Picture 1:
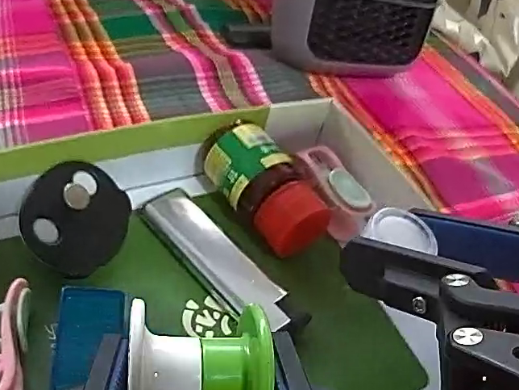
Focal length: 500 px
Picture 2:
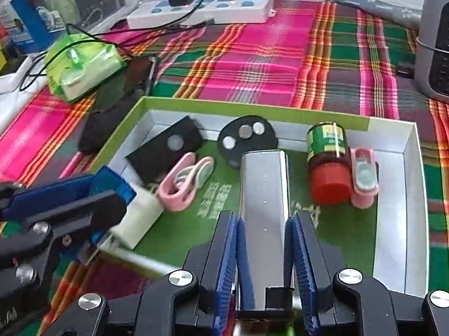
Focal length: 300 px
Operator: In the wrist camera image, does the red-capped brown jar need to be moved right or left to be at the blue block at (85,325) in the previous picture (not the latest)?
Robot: left
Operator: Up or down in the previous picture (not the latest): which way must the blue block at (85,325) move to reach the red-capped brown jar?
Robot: up
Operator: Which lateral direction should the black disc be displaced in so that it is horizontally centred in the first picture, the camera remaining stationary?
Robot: right
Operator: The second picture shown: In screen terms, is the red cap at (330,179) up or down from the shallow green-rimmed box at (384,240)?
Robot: up
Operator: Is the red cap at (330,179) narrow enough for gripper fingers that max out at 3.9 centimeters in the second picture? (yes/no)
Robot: yes
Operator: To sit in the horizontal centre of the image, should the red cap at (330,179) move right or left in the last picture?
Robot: left
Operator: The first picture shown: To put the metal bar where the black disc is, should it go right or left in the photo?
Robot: left
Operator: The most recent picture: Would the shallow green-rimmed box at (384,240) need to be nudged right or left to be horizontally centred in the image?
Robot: left
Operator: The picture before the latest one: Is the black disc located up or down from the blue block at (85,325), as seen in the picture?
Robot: up
